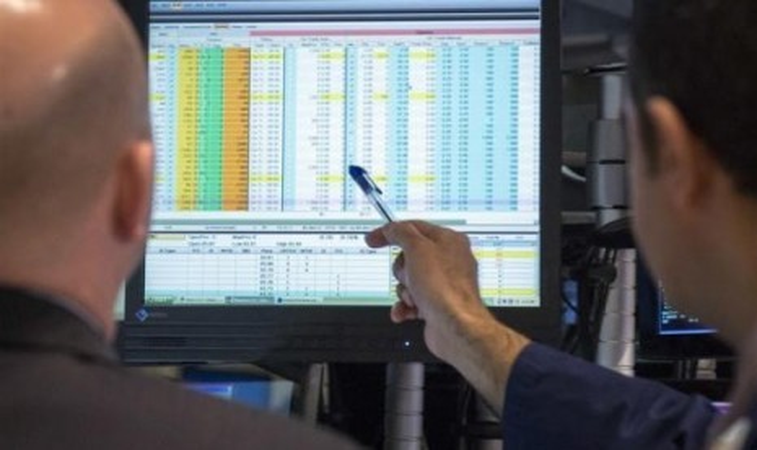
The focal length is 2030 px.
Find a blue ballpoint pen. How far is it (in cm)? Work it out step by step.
Pixel: (371, 191)
Edges: (354, 167), (393, 220)
Size in pixels = sqrt((393 - 354)^2 + (220 - 167)^2) = 66 px
True size: about 7.0 cm
Distance from the camera = focal length * true size / size in pixels = 2030 * 7.0 / 66 = 215.3 cm
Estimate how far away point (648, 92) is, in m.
1.620
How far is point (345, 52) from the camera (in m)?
2.163
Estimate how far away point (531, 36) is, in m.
2.150
